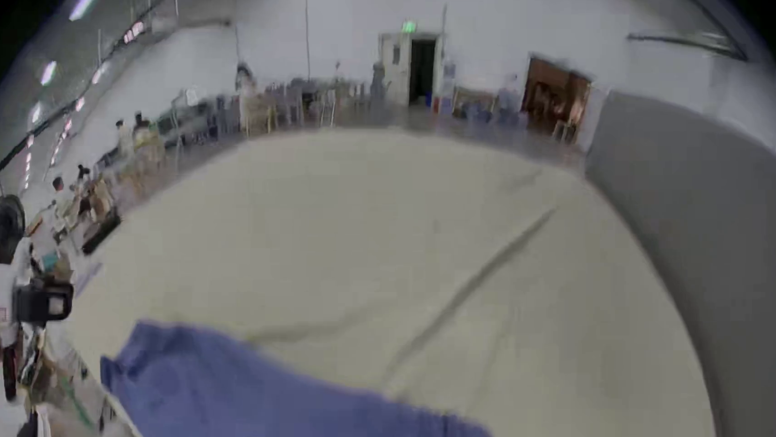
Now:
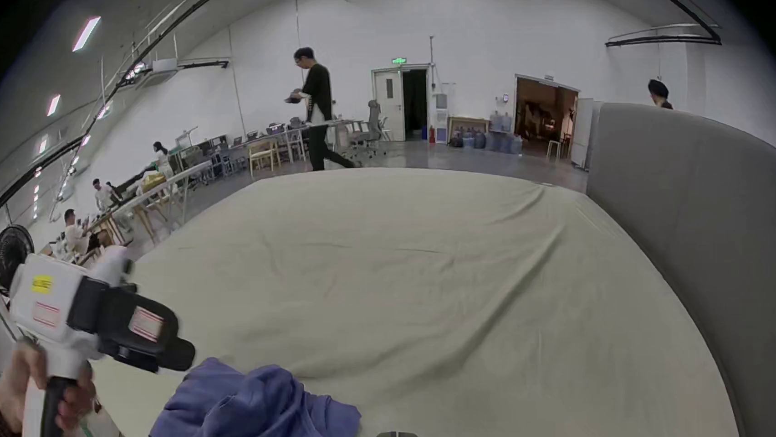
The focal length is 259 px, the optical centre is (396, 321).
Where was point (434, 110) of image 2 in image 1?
[441, 79]
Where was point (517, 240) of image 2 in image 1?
[503, 214]
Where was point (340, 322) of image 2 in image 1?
[315, 284]
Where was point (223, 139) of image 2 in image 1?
[220, 100]
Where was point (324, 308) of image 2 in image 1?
[300, 270]
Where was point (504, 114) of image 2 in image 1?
[512, 91]
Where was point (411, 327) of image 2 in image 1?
[383, 292]
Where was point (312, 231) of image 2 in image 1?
[298, 193]
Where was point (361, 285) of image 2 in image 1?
[339, 249]
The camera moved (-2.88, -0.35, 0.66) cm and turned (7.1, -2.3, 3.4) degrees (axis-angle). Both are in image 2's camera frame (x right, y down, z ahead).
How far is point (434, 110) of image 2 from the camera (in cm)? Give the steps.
In image 1: (441, 79)
Lens distortion: too large to triangulate
Estimated depth ~ 484.4 cm
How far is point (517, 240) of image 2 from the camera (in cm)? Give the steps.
In image 1: (503, 214)
Lens distortion: too large to triangulate
Estimated depth ~ 58.8 cm
